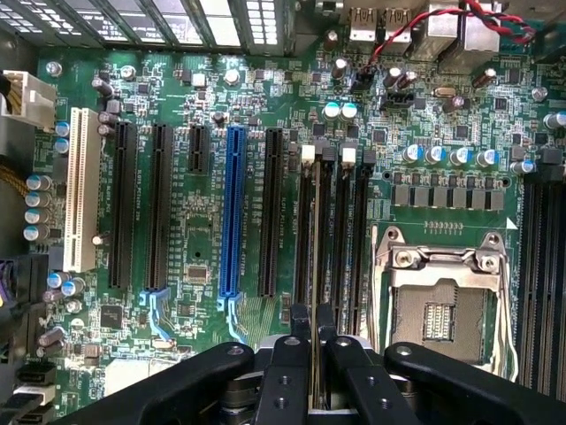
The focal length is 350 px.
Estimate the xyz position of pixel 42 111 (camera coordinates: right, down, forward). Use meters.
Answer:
(-0.126, -0.055, 0.181)

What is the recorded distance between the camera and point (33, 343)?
0.607ft

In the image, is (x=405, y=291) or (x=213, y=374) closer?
(x=213, y=374)

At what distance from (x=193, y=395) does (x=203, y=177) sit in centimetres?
12.8

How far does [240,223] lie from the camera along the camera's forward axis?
0.190m

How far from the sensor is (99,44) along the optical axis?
19.0cm

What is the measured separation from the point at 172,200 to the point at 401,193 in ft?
0.412

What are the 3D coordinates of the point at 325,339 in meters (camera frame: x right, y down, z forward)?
(0.015, 0.043, 0.121)

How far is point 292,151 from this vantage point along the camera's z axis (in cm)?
19.2

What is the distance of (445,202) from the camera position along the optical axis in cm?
18.6

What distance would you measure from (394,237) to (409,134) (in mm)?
58

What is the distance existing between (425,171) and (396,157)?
0.059 ft

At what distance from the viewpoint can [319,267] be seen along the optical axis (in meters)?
0.190

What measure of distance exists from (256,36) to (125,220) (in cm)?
11.8

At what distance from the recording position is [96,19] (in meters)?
0.166

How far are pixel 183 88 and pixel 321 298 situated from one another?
13.9cm

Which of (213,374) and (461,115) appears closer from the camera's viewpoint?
(213,374)

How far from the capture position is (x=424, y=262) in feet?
0.618

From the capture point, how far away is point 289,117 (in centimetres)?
19.3

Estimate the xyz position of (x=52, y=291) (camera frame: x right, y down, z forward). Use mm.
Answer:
(-123, 40, 184)

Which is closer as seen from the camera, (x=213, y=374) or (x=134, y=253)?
(x=213, y=374)
